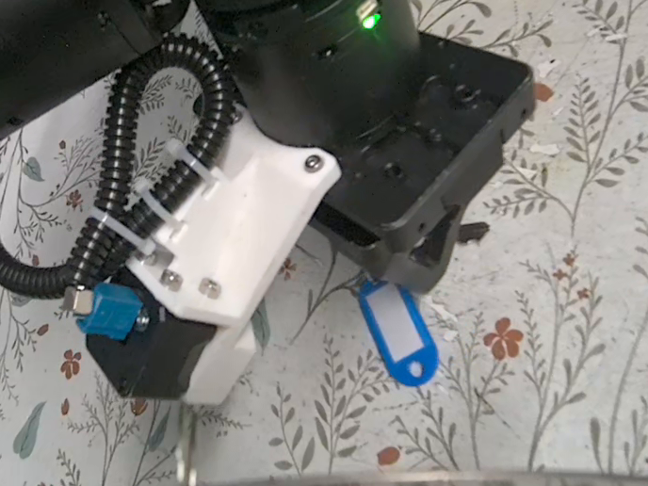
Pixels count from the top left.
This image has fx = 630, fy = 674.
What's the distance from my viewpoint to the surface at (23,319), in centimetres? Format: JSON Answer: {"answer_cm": 39.0}
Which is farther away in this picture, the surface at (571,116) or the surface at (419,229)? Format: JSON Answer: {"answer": "surface at (571,116)"}
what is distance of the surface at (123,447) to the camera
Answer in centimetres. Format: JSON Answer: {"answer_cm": 32.7}
